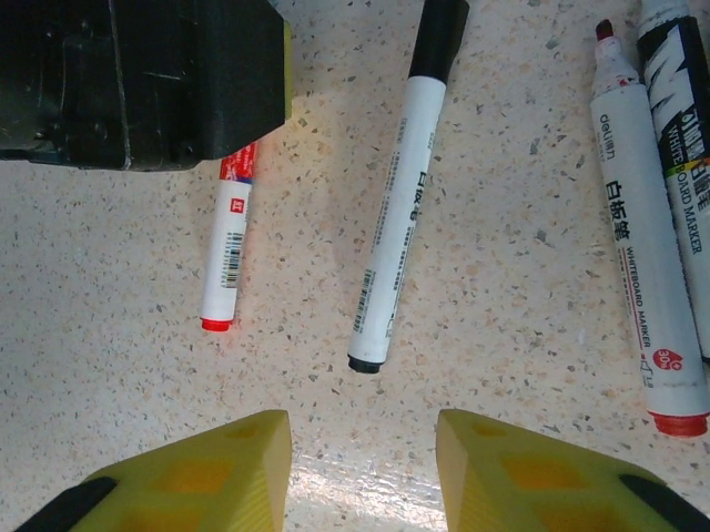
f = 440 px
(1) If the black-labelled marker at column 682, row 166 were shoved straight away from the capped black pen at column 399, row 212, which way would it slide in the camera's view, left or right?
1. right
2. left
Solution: 1.
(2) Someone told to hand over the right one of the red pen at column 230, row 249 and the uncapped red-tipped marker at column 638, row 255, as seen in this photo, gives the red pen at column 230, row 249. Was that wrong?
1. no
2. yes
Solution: 2.
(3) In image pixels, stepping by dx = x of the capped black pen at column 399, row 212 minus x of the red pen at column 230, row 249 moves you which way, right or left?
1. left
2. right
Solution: 2.
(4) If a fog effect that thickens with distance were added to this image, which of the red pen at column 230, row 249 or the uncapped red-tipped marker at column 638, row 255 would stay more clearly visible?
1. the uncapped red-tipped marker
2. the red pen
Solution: 1.
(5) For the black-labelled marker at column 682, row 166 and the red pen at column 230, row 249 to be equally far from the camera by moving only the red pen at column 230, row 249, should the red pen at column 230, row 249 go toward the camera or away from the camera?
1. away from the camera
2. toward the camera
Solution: 2.
